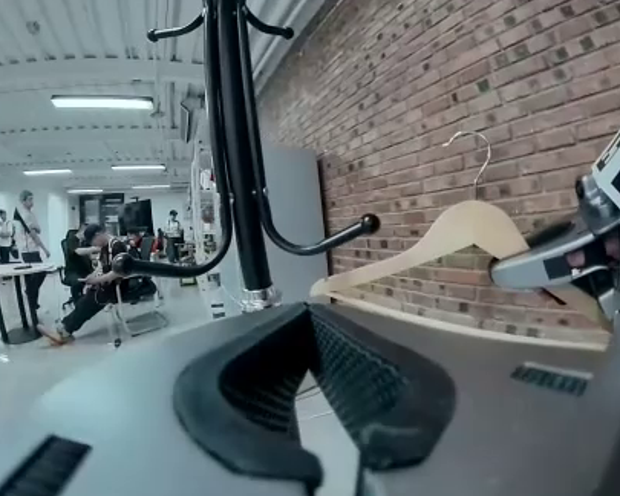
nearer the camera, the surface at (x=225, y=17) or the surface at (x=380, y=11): surface at (x=225, y=17)
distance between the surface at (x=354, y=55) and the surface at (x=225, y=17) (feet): 3.8
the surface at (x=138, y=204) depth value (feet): 11.4
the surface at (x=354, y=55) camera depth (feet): 3.2
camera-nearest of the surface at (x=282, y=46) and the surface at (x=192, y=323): surface at (x=282, y=46)
